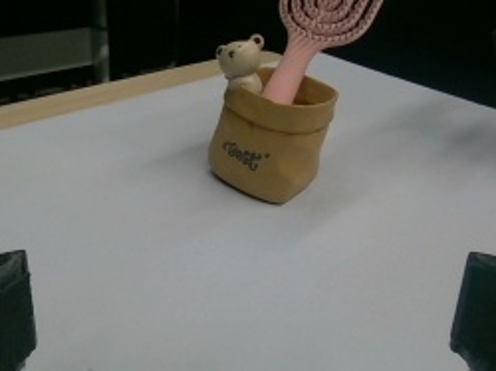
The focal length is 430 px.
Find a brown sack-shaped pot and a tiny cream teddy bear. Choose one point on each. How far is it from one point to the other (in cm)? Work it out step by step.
Brown sack-shaped pot: pixel (264, 153), depth: about 29.8 cm
Tiny cream teddy bear: pixel (237, 54), depth: about 28.3 cm
Offset in the image plane: about 6.6 cm
Depth offset = 29.8 - 28.3 = 1.5 cm
Total distance = sqrt(offset in the image plane^2 + depth offset^2) = sqrt(6.6^2 + 1.5^2) = 6.8 cm
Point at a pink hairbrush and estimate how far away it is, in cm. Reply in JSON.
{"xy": [326, 24], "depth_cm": 30.6}
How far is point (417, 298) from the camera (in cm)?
26.2
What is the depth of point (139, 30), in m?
1.949
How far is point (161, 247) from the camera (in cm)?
27.5
